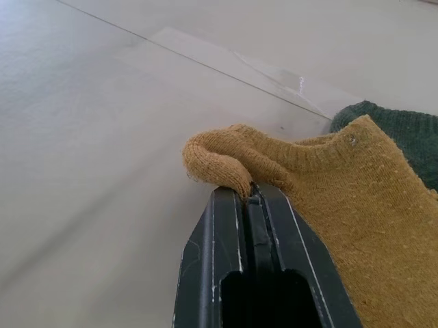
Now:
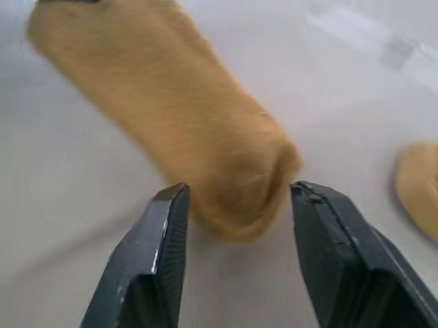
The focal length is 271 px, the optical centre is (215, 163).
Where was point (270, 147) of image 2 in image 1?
moved
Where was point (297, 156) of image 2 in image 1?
moved
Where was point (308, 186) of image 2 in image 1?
on the gripper
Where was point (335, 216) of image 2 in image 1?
on the gripper
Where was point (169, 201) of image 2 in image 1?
on the gripper
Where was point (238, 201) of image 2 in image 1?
moved
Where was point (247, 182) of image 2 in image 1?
moved
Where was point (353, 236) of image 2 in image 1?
on the gripper
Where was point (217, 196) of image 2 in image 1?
moved
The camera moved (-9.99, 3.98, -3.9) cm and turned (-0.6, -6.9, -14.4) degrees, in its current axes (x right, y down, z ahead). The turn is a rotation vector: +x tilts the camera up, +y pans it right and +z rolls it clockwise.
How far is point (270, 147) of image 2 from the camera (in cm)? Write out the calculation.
In image 1: it moved, so can't triangulate
Depth ~ 10.6 cm
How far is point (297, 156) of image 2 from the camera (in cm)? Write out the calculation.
In image 1: it moved, so can't triangulate
Depth ~ 11.8 cm
